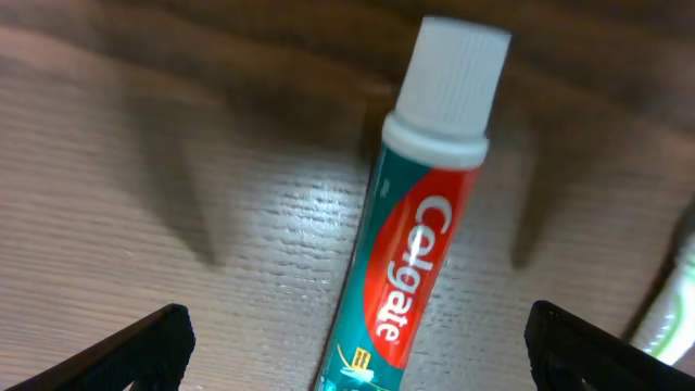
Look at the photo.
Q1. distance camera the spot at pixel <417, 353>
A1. 13 cm.

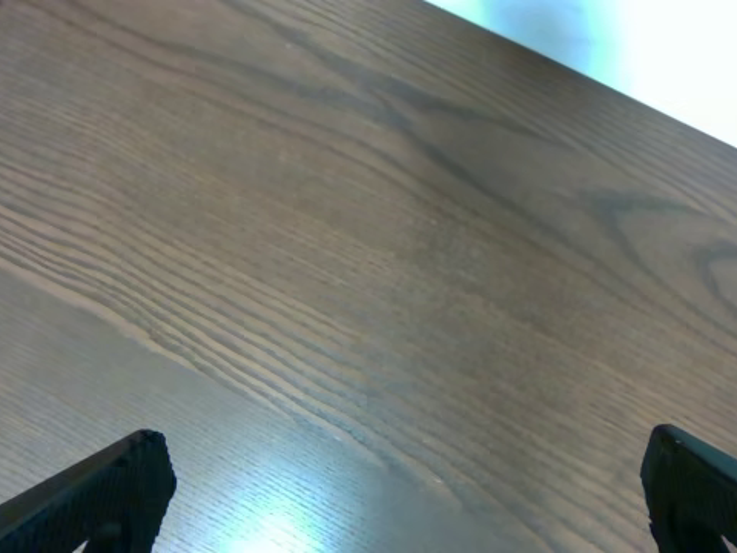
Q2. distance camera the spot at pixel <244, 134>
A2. 41 cm.

